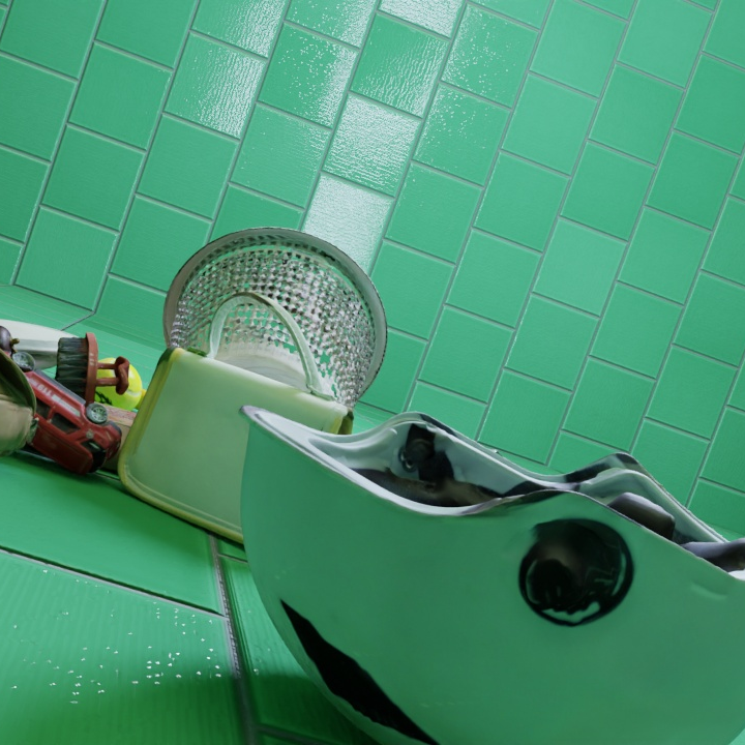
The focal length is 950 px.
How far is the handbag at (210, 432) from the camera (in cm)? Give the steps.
Endpoints: (296, 320), (127, 491)
Actual size ~ 18.2 cm
Apparent size = sqrt((296 - 127)**2 + (491 - 320)**2) = 240 px
Distance = focal length * actual size / apparent size = 950 * 18.2 / 240 = 72.0 cm
